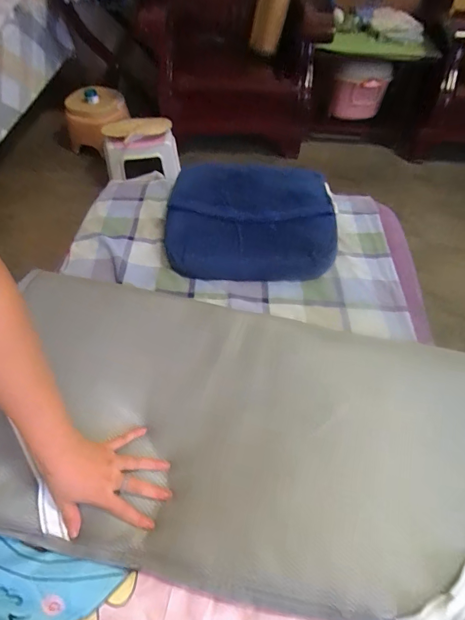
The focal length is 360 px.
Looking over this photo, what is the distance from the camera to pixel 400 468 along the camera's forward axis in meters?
0.511

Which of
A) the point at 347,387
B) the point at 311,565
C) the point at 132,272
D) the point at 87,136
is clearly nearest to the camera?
the point at 311,565

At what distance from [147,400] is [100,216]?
1.709 ft

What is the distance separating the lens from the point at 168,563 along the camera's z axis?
0.453 meters

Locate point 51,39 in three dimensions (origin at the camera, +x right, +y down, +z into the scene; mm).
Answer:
(-835, -1249, 1627)

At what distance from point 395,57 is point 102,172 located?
134.1cm

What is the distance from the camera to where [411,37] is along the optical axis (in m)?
1.381

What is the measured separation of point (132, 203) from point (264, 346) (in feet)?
1.806

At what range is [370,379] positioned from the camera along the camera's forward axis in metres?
0.580

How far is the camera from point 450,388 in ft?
1.871

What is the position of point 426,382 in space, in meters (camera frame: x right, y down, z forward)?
(0.310, 0.116, 0.577)

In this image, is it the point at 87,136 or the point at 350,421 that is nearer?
the point at 350,421

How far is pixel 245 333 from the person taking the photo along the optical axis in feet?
2.055

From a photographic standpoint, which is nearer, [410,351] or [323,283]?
[410,351]

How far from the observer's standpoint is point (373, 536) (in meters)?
0.462

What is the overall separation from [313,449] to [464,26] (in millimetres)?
1443

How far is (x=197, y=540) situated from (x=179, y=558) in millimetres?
31

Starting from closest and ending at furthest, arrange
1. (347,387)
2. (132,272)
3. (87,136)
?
1. (347,387)
2. (132,272)
3. (87,136)

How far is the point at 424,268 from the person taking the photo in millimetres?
1257

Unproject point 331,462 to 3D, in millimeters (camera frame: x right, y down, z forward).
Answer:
(145, 224, 528)

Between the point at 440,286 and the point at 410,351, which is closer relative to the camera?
the point at 410,351

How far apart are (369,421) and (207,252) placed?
464mm

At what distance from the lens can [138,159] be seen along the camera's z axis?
1444 millimetres
